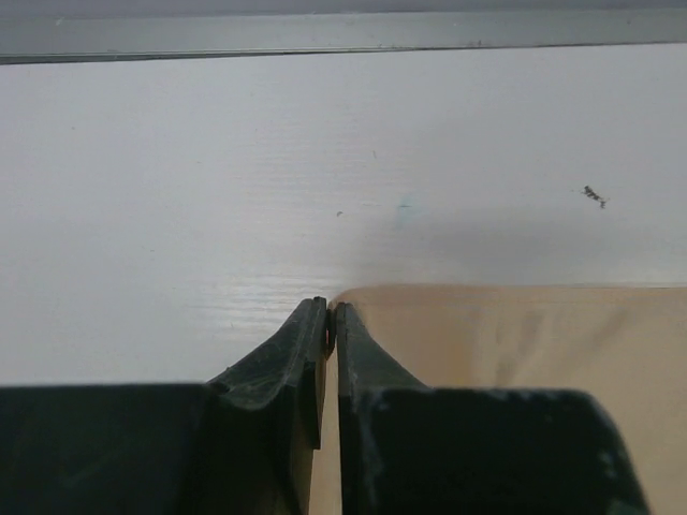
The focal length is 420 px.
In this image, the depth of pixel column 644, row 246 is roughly nineteen centimetres.
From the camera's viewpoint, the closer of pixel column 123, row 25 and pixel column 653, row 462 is pixel column 653, row 462.
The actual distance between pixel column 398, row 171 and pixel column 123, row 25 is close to sixteen centimetres.
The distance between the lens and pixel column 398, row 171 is twenty centimetres.
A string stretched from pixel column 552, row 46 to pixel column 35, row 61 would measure twenty-six centimetres.
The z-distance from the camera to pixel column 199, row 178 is twenty centimetres.
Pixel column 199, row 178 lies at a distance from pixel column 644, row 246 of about twenty-one centimetres.
